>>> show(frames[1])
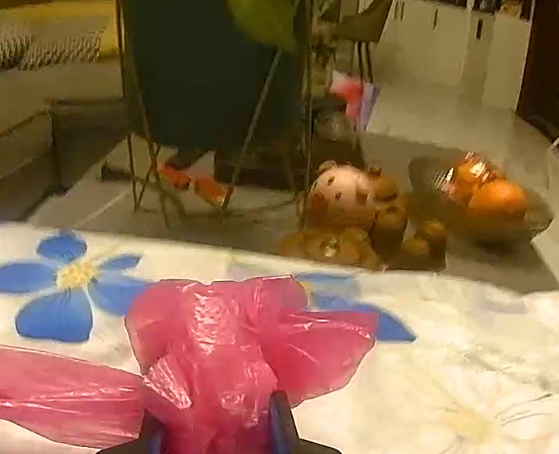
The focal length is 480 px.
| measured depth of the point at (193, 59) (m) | 0.38 |
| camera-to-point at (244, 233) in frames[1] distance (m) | 0.56 |
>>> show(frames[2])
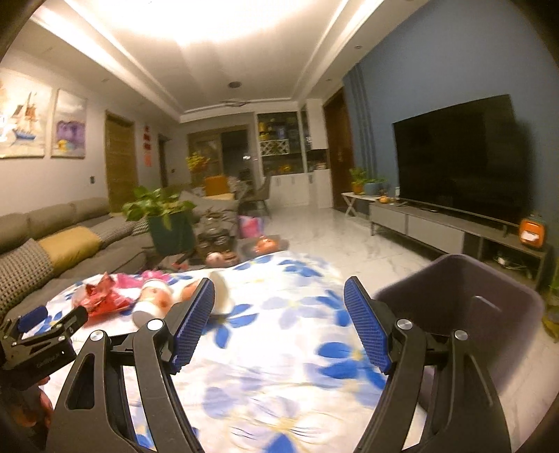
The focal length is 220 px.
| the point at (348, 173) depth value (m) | 3.73 |
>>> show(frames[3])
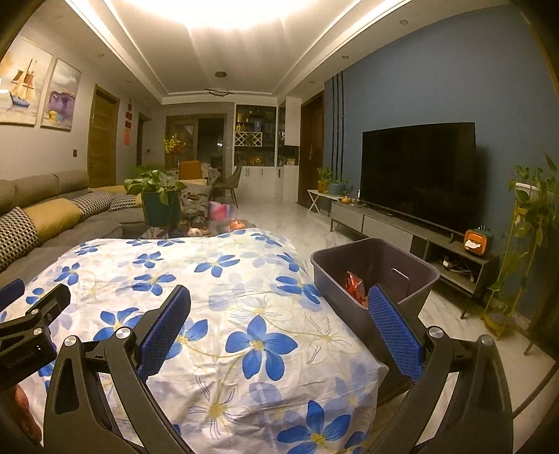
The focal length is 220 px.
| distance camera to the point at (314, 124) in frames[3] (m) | 3.96 |
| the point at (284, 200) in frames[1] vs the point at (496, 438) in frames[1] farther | point at (284, 200) in frames[1] |
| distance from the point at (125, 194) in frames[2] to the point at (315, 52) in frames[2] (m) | 3.67 |
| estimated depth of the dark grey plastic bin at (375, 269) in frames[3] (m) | 0.56 |
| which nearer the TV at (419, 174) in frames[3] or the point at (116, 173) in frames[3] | TV at (419, 174) in frames[3] |
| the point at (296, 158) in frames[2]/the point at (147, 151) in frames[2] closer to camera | point at (147, 151) in frames[2] |
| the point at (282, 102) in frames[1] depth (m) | 0.39 |
